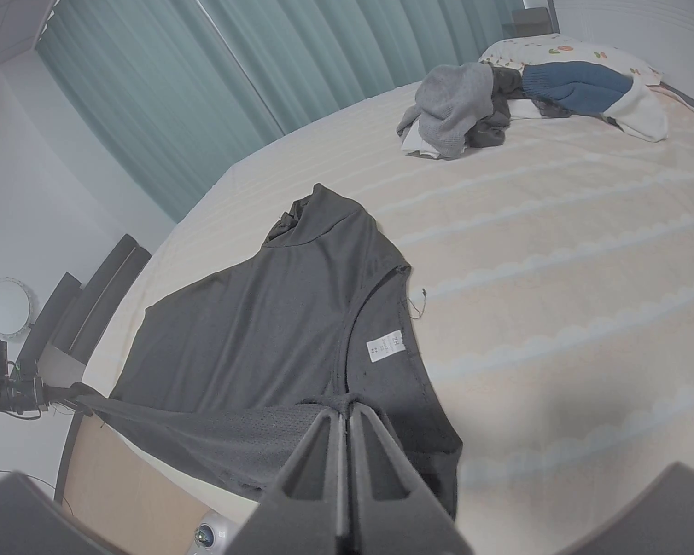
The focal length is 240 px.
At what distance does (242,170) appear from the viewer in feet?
3.681

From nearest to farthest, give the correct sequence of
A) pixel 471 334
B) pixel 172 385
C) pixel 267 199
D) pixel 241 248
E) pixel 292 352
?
pixel 471 334 < pixel 292 352 < pixel 172 385 < pixel 241 248 < pixel 267 199

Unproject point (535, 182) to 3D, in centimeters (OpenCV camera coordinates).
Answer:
(24.0, -12.2, 24.5)

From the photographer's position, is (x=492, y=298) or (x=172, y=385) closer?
(x=492, y=298)

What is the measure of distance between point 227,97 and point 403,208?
5.787 ft

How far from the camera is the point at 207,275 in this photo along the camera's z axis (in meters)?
0.459

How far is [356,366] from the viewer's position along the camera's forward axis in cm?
19.8

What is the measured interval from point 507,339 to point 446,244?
12.1 cm

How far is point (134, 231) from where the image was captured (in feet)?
5.942

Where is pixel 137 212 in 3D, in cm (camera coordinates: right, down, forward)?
(-207.0, -66.1, 183.8)

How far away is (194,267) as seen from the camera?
0.530m

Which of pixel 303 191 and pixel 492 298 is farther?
pixel 303 191

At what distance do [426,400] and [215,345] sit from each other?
27.5 centimetres

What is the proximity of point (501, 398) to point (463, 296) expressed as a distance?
9.3cm

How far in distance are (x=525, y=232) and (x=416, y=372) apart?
18.2 cm

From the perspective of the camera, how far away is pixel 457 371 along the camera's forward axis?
0.541ft

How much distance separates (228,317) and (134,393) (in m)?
0.253

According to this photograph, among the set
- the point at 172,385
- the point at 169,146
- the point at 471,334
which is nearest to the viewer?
the point at 471,334

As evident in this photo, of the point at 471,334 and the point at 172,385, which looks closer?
the point at 471,334

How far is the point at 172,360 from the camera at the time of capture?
319 mm

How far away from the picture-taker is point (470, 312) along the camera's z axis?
191 mm

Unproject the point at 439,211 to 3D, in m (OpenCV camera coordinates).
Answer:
(0.116, -0.084, 0.284)

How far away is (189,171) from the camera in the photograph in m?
1.799
